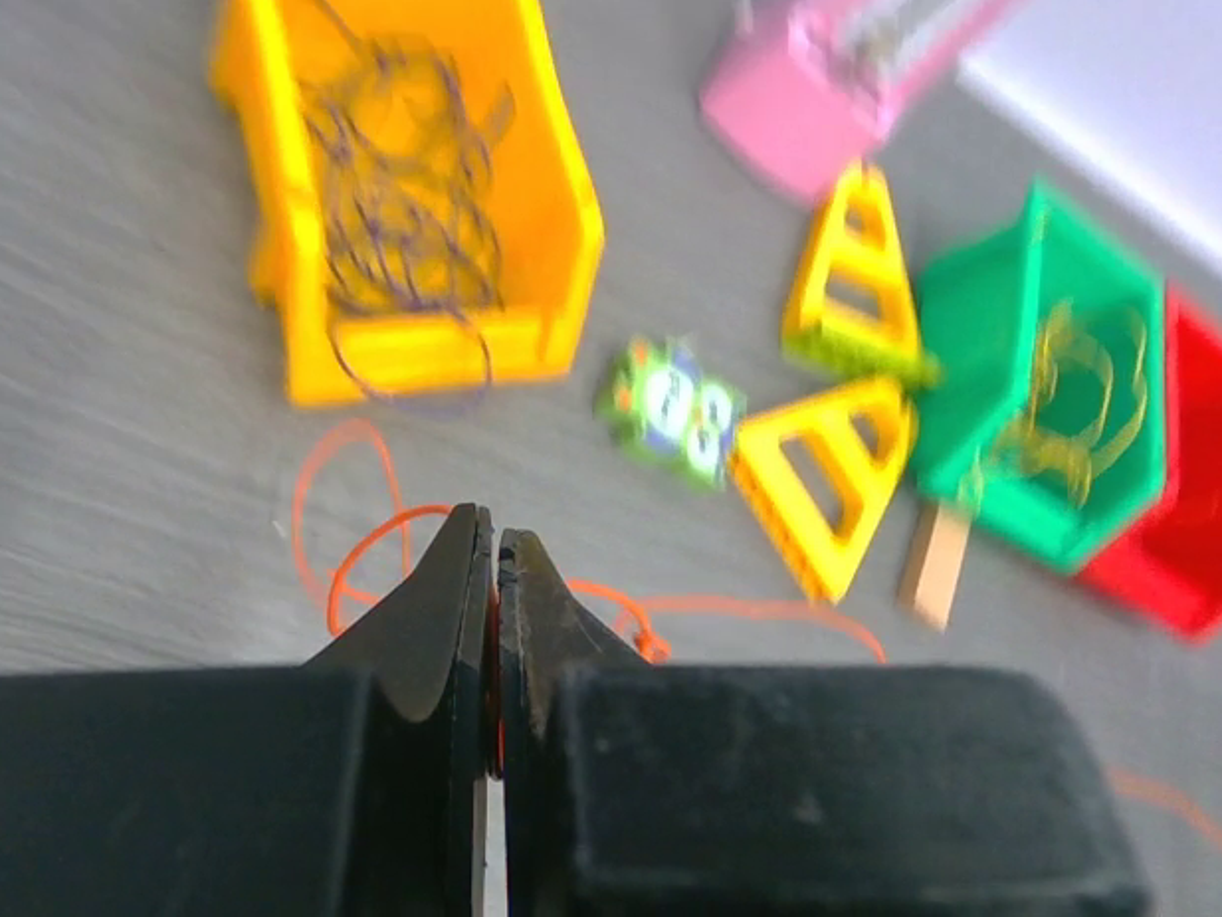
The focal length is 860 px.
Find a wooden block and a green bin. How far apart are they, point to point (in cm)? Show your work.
Wooden block: pixel (941, 529), depth ≈ 46.8 cm
Green bin: pixel (1028, 268), depth ≈ 45.4 cm
Difference in the image plane ≈ 14.7 cm
Depth difference = 46.8 - 45.4 = 1.4 cm
Distance = sqrt(difference in the image plane^2 + depth difference^2) = sqrt(14.7^2 + 1.4^2) = 14.8 cm
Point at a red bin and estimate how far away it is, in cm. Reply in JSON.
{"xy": [1193, 565], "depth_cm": 53.0}
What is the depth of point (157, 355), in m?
0.320
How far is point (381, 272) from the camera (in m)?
0.366
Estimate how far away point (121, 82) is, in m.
0.340
